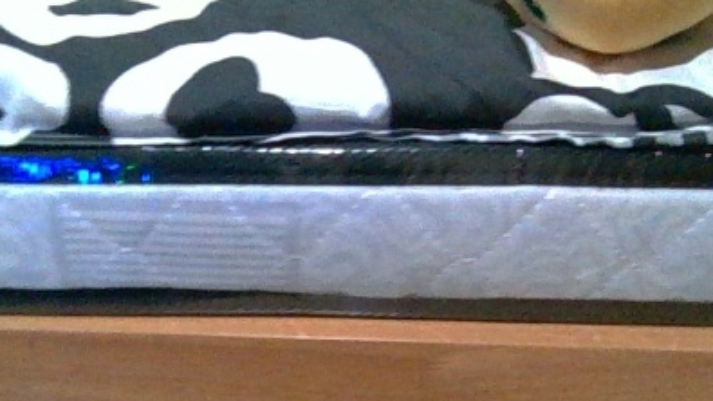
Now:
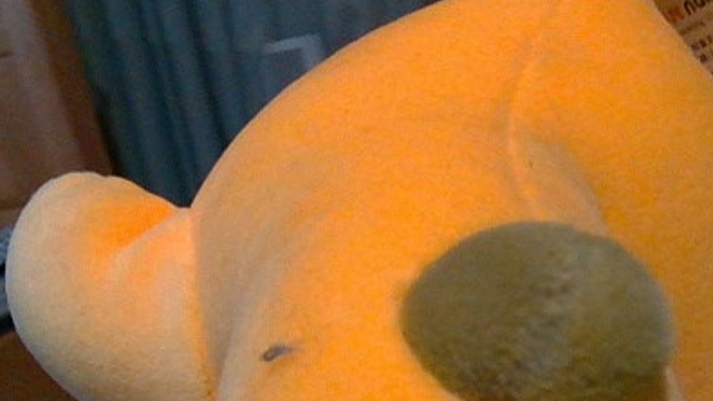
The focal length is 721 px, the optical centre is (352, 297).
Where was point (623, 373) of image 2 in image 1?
moved
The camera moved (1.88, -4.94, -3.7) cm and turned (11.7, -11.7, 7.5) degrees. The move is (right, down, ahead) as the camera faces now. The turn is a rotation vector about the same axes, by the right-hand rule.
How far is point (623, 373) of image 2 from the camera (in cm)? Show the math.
Match in image 1: it moved, so can't triangulate
Estimated depth: about 6.1 cm
